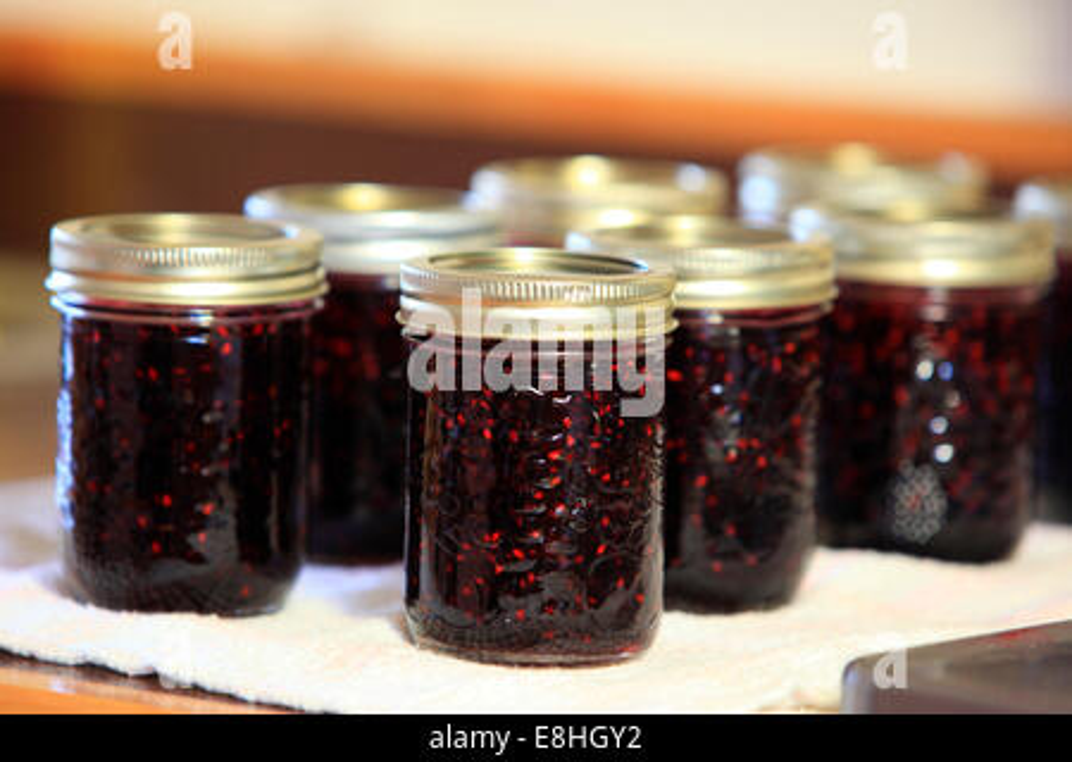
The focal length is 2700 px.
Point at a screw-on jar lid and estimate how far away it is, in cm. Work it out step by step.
Position in the image: (184, 260)
Edges: (51, 258), (318, 263)
Size in pixels = √((318 - 51)² + (263 - 258)²) = 267 px
True size ≈ 7.1 cm
Depth = focal length × true size / size in pixels = 2700 × 7.1 / 267 = 71.8 cm
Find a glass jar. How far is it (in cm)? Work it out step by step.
Position in the image: (534, 456)
Edges: (534, 251), (534, 660)
Size in pixels = 660 - 251 = 409 px
True size ≈ 10.5 cm
Depth = focal length × true size / size in pixels = 2700 × 10.5 / 409 = 69.3 cm
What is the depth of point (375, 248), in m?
0.788
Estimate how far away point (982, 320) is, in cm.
80.8
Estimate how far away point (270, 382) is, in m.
0.736
